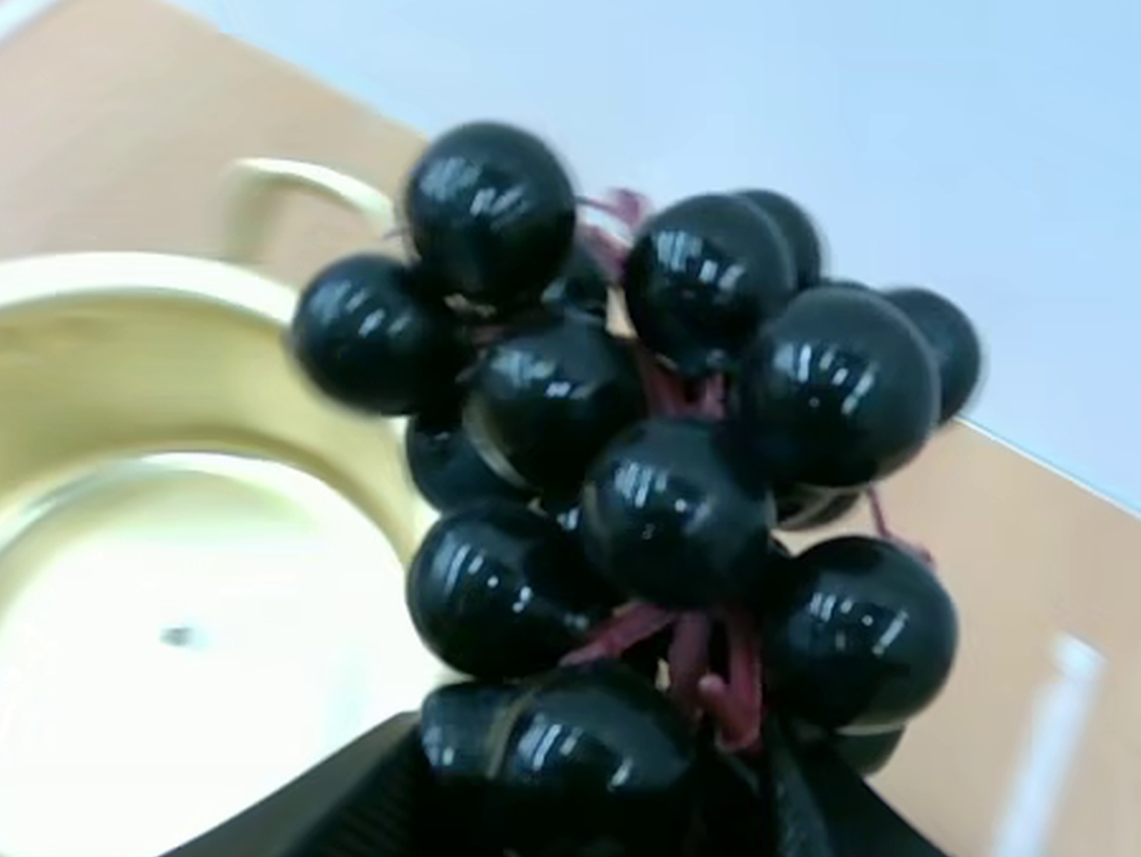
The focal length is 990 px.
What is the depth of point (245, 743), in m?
0.200
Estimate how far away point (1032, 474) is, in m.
0.354
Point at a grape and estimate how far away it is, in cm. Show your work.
Position in the image: (656, 479)
Opposite edges: (583, 514), (773, 514)
Apparent size = 773 − 583 = 190 px
Actual size ≈ 2.0 cm
Depth = focal length × actual size / apparent size = 990 × 2.0 / 190 = 10.4 cm
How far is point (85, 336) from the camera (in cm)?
23.3
